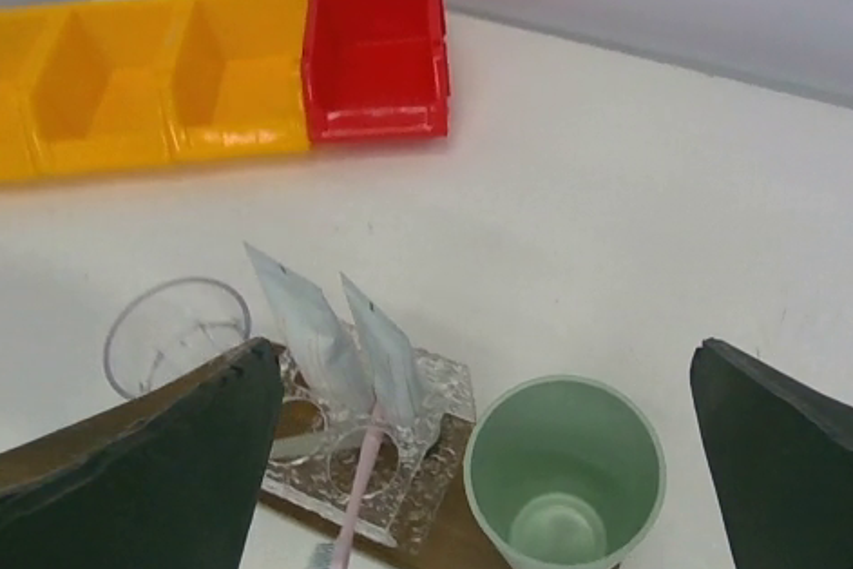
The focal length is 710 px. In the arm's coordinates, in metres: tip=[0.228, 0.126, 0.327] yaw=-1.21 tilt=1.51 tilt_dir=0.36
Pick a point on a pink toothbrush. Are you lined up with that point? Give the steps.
Pink toothbrush: at (328, 564)
Spot straight below the gripper: (509, 557)
Gap right in the picture ≈ -0.075 m
Gap up in the picture ≈ -0.003 m
Picture right, in the arm's axes = (cos(yaw), sin(yaw)) = (cos(-1.21), sin(-1.21)) = (0.353, -0.936)
Picture up, in the arm's axes = (-sin(yaw), cos(yaw)) = (0.936, 0.353)
Move = gap right · picture right + gap up · picture up = -0.075 · (0.353, -0.936) + (-0.003) · (0.936, 0.353) = (-0.029, 0.069) m
Goal = tip + move = (0.228, 0.126) + (-0.029, 0.069) = (0.199, 0.195) m
Length of the move = √((-0.029)² + 0.069²) = 0.075 m
Lined up (within 0.02 m)? 0.075 ≥ 0.02, so no
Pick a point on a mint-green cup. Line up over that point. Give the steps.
Mint-green cup: at (565, 457)
Spot straight below the gripper: (509, 557)
Gap right in the picture ≈ 0.029 m
Gap up in the picture ≈ 0.068 m
Picture right, in the arm's axes = (cos(yaw), sin(yaw)) = (cos(-1.21), sin(-1.21)) = (0.353, -0.936)
Picture up, in the arm's axes = (-sin(yaw), cos(yaw)) = (0.936, 0.353)
Move = gap right · picture right + gap up · picture up = 0.029 · (0.353, -0.936) + 0.068 · (0.936, 0.353) = (0.074, -0.003) m
Goal = tip + move = (0.228, 0.126) + (0.074, -0.003) = (0.302, 0.123) m
Length of the move = √(0.074² + (-0.003)²) = 0.074 m
Lined up before moving (within 0.02 m)? 0.074 ≥ 0.02, so no
